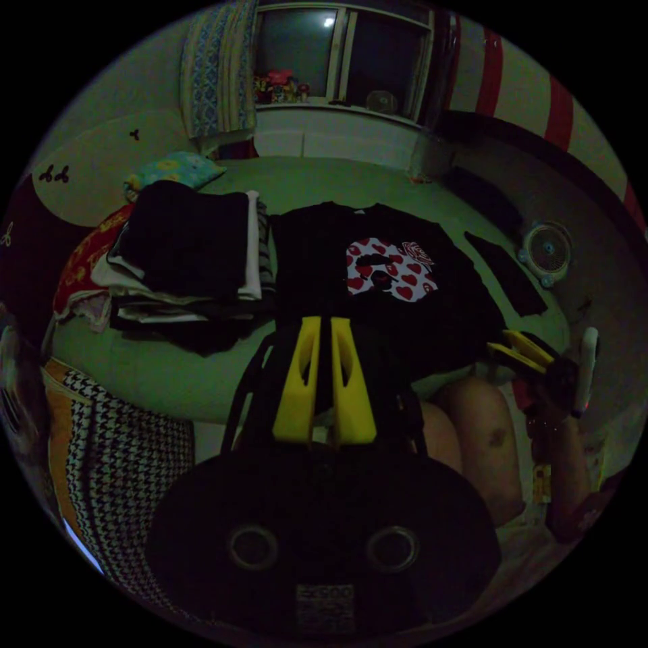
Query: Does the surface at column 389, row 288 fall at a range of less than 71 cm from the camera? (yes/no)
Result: Yes.
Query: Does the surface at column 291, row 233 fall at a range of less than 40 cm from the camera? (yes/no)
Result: No.
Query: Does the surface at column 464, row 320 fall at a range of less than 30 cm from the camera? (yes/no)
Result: No.
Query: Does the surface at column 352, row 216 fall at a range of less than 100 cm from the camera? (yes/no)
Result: Yes.
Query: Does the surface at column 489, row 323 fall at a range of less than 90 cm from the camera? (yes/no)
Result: Yes.
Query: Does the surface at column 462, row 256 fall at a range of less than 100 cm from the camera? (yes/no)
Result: Yes.
